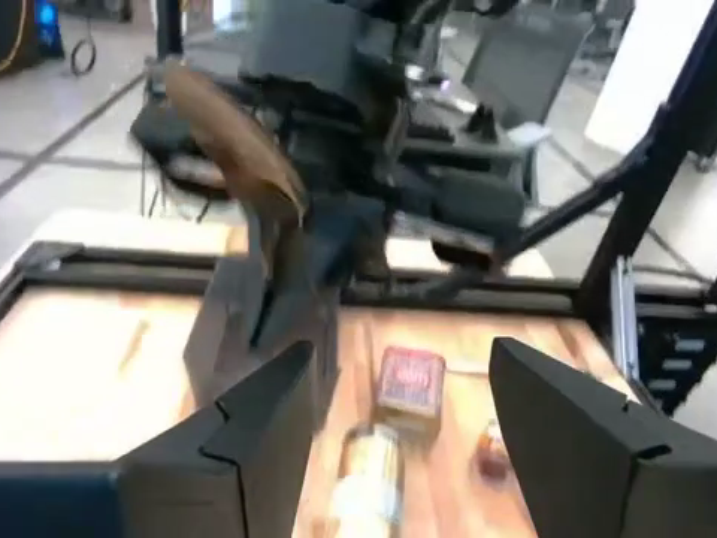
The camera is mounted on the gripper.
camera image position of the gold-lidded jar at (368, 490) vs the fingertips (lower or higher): lower
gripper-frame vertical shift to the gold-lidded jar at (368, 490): down 221 mm
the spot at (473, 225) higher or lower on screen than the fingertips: higher
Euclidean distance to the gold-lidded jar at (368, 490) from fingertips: 290 mm
